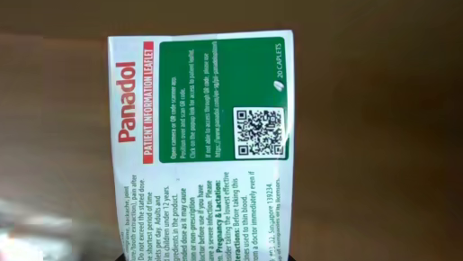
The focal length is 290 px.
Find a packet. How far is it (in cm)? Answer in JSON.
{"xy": [202, 86], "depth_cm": 7.5}
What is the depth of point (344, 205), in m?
0.377
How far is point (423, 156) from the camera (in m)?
0.424
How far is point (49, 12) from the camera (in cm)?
50.9
